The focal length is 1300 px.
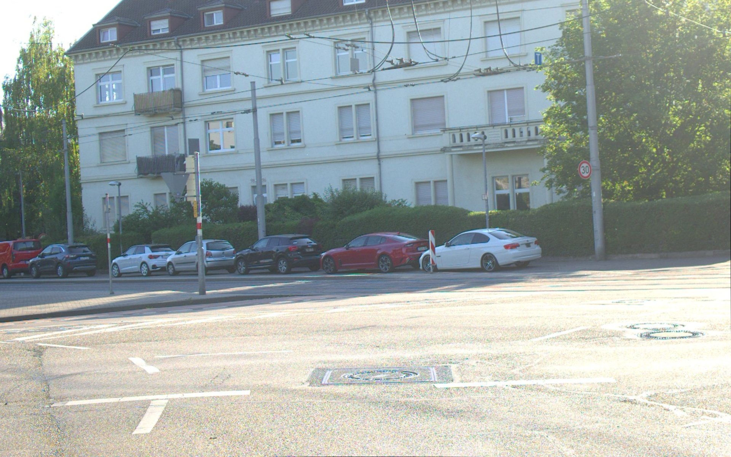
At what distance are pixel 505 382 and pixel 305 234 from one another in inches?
1580

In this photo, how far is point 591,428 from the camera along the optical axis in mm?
8916

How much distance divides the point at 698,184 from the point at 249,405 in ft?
125

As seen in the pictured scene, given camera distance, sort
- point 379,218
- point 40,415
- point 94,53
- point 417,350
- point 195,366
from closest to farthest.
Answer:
1. point 40,415
2. point 195,366
3. point 417,350
4. point 379,218
5. point 94,53

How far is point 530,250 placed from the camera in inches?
1650

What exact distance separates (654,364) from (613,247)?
30.6m

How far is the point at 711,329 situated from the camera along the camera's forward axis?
15043 millimetres

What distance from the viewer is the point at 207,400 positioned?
10.7m

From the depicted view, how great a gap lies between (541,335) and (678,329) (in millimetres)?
1578

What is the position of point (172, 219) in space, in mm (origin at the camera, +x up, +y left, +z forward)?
(206, 9826, 67226)

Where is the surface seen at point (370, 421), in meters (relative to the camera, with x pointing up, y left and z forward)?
(-1.43, -0.05, 9.48)

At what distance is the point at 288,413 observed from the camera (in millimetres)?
9920

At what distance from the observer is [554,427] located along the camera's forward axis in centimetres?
902

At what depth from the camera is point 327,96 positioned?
71.3 m

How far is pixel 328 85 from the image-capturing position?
7119 cm

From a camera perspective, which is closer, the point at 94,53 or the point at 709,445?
the point at 709,445

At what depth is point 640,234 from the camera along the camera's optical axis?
42032 millimetres

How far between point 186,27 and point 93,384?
66114 millimetres

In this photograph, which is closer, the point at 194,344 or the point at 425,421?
the point at 425,421

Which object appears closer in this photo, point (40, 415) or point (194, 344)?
point (40, 415)

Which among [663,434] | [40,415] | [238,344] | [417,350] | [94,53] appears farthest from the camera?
[94,53]

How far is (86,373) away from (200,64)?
63.5 meters

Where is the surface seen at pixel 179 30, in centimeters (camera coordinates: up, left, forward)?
(1127, 1079, 7660)
